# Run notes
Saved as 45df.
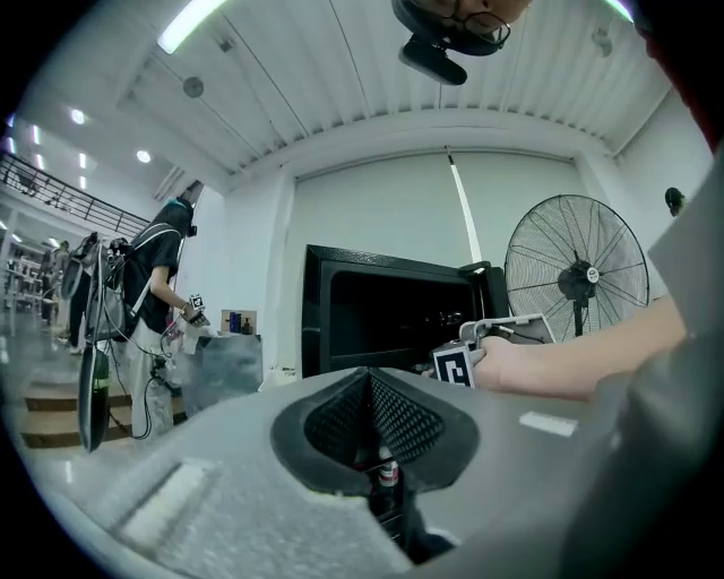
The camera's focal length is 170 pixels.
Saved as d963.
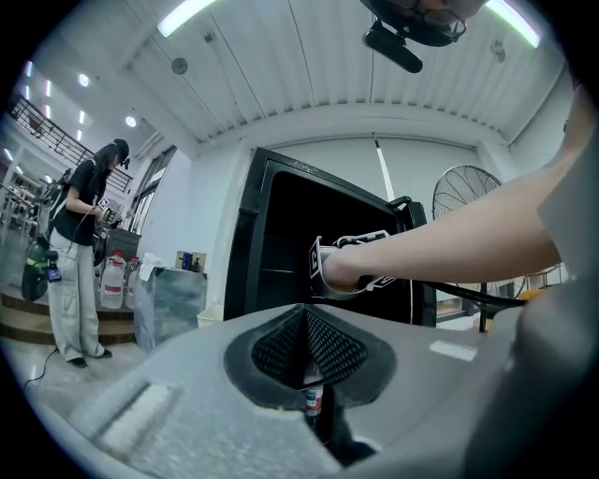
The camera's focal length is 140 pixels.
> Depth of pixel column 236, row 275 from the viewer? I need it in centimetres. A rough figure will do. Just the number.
14
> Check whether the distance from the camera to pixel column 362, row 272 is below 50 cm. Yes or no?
Yes
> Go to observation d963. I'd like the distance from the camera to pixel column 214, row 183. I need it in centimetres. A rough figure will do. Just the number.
160
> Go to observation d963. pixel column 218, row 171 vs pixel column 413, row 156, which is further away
pixel column 218, row 171
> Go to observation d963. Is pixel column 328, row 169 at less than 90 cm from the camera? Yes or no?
No
